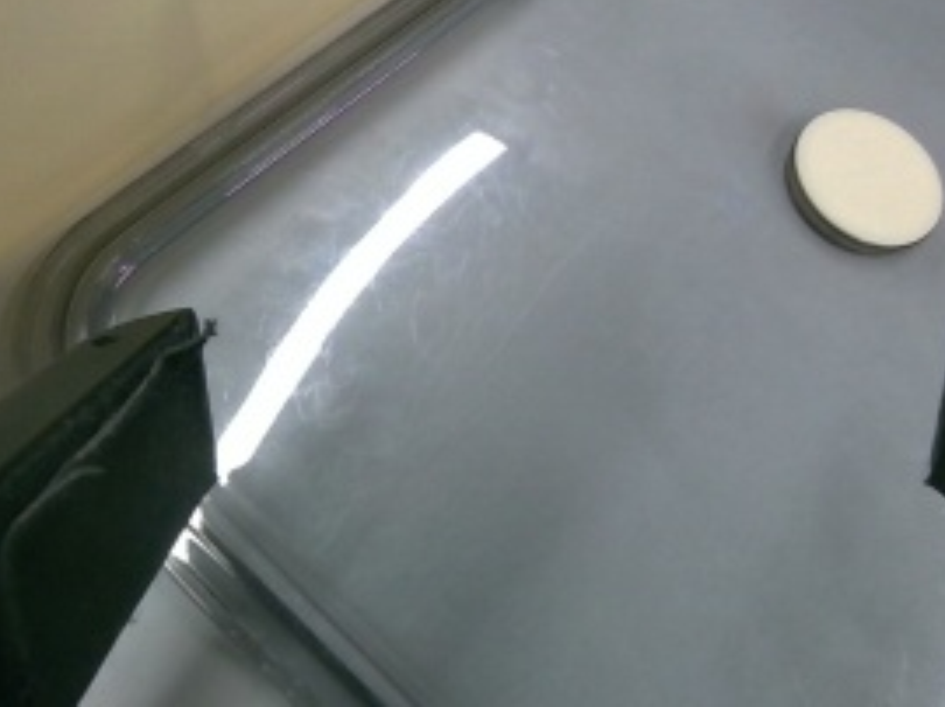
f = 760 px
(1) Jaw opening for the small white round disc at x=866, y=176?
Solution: Maybe 1.4 in.
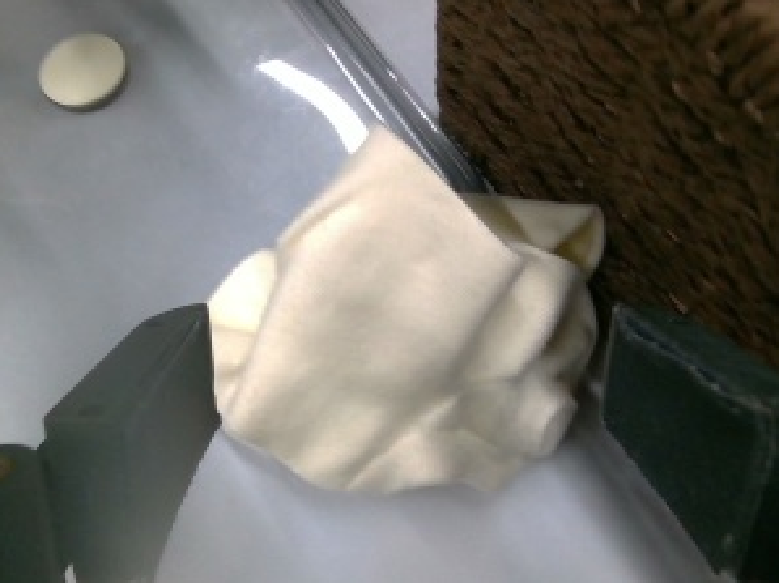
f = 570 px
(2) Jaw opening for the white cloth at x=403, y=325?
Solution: Maybe 4.1 in.
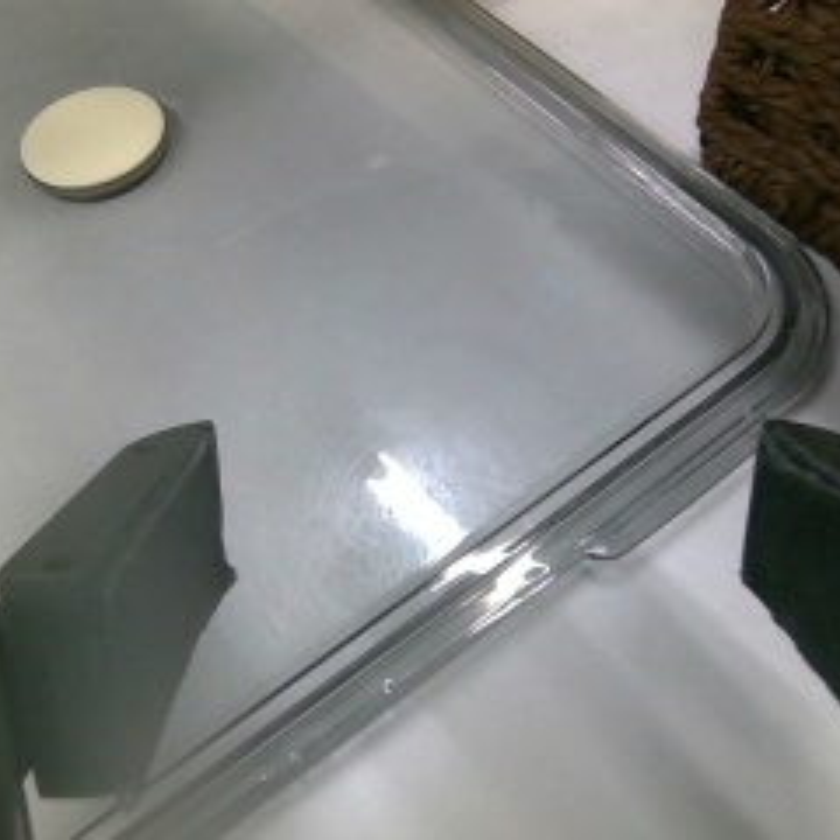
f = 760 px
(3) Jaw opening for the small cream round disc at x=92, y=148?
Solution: Maybe 1.4 in.
